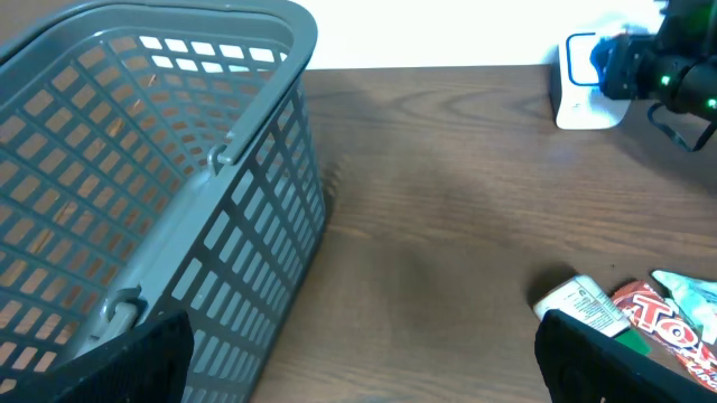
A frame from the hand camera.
The camera's distance to the spot at [429, 383] comes out to 38.5 centimeters.
By my estimate, the spot at [586, 99] is 48.8 centimeters from the camera.
When the spot at [214, 177] and the spot at [360, 99] are compared by distance to the camera, the closer is the spot at [214, 177].
